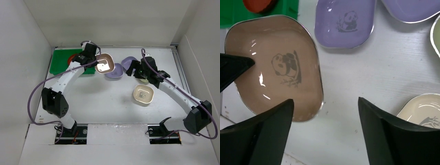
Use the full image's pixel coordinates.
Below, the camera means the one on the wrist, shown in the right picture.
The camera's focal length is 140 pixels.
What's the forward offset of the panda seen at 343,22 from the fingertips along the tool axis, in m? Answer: 0.25
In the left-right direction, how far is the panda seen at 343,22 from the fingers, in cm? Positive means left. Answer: -4
